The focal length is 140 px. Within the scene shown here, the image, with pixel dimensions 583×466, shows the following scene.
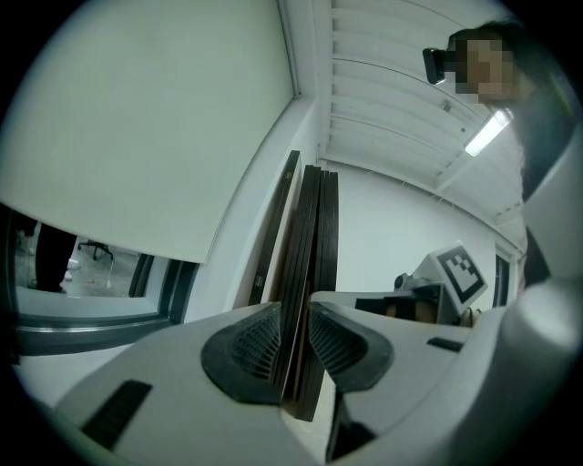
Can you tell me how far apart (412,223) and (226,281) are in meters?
2.316

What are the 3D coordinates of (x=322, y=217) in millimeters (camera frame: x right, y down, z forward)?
(197, -102, 889)

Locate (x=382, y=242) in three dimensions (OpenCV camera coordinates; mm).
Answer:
(1148, 117, 1590)

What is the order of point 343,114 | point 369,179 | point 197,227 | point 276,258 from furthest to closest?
point 369,179 → point 343,114 → point 276,258 → point 197,227

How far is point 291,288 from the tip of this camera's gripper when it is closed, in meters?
0.734

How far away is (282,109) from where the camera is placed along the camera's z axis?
0.984 m

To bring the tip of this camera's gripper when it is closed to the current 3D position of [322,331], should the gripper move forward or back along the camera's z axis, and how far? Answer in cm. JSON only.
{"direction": "back", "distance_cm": 2.4}

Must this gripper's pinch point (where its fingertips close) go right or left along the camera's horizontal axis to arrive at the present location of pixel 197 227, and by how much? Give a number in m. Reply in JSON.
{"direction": "left", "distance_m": 0.469}

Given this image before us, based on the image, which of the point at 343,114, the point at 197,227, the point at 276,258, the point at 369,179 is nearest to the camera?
the point at 197,227

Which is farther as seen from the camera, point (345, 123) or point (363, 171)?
point (363, 171)

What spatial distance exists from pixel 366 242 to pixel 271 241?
4.419 ft

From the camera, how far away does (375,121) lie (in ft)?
4.198

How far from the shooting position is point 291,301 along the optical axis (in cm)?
76.9

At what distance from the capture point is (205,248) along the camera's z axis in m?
0.674

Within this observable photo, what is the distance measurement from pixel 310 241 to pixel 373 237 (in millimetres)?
1199

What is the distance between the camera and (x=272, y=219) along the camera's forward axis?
0.797 metres

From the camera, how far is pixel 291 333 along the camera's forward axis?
0.720 meters

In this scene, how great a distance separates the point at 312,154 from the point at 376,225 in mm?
1250

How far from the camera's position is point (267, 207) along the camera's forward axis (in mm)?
812

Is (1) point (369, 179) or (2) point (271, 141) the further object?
(1) point (369, 179)

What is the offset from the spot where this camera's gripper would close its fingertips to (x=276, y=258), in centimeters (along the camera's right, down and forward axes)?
(-10.5, 9.7, 68.8)

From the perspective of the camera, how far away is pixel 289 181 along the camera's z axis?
0.854 m

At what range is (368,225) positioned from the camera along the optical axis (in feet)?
5.484

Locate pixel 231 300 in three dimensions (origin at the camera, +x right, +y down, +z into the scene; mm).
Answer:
(-341, 376, 685)

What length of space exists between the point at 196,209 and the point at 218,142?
0.336 m

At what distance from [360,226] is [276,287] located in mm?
1359

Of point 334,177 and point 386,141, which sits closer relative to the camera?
point 334,177
